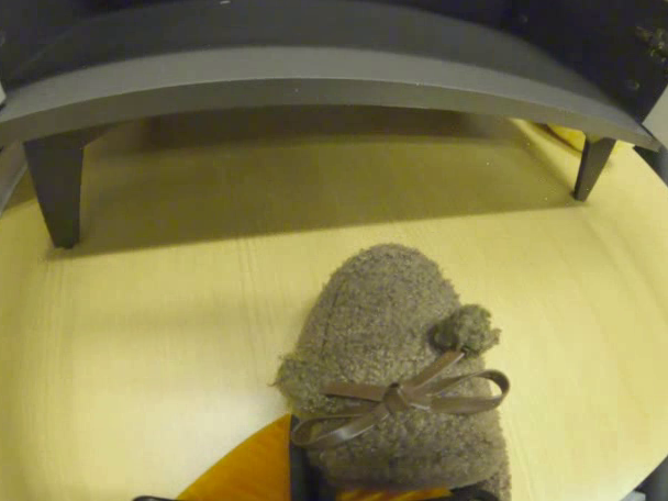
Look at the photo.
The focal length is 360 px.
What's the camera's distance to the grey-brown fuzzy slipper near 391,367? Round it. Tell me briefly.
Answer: Looks like 5 inches.
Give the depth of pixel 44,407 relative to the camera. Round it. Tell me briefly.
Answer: Looks like 5 inches.
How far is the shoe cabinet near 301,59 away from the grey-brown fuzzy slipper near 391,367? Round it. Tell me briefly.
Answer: That's roughly 6 inches.
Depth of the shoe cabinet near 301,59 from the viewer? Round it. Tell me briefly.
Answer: About 5 inches from the camera.
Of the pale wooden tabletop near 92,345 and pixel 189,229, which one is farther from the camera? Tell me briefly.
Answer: Pixel 189,229 lies farther out.
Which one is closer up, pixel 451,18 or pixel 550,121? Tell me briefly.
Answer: The nearer one is pixel 550,121.
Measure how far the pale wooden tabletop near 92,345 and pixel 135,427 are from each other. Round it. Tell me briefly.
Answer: approx 2 inches
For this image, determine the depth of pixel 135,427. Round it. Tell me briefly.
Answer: That's 5 inches.
